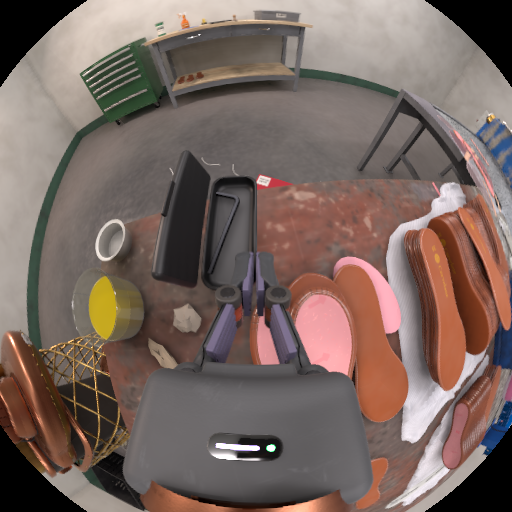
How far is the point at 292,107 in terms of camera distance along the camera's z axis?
54.69 inches

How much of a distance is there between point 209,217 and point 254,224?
0.042m

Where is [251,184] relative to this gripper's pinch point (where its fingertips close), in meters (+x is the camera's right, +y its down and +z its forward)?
(-0.004, -0.089, 0.048)

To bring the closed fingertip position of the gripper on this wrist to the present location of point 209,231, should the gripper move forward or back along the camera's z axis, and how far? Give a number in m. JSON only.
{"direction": "forward", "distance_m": 0.027}

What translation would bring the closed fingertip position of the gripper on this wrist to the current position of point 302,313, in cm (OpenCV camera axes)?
(4.9, 4.5, 4.4)

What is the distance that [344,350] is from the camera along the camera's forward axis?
0.166 metres

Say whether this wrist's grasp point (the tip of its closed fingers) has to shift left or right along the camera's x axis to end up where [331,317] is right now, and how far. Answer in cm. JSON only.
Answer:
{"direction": "right", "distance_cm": 8.1}

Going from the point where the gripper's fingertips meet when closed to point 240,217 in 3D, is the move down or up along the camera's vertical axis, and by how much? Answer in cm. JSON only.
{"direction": "up", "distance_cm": 5.2}

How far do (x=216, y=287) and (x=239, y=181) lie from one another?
0.112 metres

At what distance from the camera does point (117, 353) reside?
18.1 centimetres

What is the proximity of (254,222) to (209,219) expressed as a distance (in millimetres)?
41

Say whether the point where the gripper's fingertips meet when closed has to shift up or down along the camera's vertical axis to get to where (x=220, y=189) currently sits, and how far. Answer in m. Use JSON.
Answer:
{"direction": "up", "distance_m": 0.085}

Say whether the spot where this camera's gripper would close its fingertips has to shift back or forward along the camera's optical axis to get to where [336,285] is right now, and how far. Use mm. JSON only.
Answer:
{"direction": "forward", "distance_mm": 56}

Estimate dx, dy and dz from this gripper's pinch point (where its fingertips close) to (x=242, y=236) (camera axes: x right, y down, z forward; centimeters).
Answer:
(-1.1, -3.2, 3.5)

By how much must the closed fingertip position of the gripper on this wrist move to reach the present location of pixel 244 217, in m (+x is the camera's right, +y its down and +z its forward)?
(-0.010, -0.052, 0.041)

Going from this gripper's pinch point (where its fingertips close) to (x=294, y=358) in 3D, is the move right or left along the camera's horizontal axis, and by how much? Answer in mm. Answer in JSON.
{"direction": "right", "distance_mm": 18}

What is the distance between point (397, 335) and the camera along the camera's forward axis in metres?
0.184

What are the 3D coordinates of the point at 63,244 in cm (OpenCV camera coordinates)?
(-177.9, -10.6, 103.6)

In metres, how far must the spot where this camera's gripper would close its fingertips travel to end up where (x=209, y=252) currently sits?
0.052

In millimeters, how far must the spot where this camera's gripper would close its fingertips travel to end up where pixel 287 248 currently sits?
95
